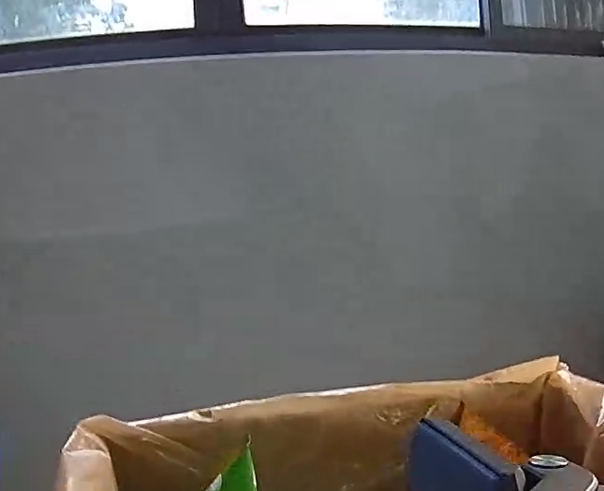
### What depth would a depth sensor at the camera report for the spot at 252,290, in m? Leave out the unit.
1.50

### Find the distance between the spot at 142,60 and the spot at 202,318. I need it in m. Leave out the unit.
0.56

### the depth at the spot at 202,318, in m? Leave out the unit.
1.47

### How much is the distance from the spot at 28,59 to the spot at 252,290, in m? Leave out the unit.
0.70

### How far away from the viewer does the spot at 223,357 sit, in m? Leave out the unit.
1.51

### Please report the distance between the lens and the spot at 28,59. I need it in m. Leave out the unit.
1.35

